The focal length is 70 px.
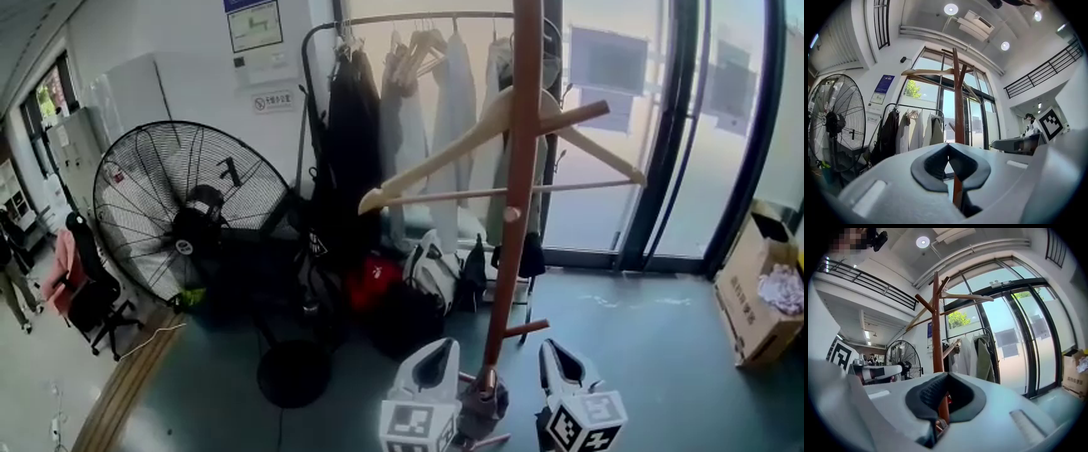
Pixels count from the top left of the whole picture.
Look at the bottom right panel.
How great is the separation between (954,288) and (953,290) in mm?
118

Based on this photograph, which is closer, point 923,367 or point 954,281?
point 923,367

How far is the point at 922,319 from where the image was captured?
2.04 m

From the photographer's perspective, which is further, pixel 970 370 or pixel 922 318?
pixel 922 318

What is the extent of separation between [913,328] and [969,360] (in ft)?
7.43

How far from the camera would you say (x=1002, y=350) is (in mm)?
1038

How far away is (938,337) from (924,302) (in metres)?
0.14

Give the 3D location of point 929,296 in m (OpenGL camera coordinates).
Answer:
(-0.727, 1.667, -2.176)

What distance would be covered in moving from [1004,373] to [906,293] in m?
4.01

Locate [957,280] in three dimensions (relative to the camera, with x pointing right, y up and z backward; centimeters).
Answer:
(33.4, 242.8, -210.5)

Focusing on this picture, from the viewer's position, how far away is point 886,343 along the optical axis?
4.23 meters

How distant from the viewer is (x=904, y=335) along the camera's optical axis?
8.727 feet

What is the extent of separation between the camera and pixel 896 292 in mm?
1804

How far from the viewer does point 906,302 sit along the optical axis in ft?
7.07

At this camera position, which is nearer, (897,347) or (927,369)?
(897,347)

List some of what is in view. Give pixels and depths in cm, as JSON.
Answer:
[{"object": "pole", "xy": [937, 337], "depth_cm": 20.6}]

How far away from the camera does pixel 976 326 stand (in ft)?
4.65

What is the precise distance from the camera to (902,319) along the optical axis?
1768 mm
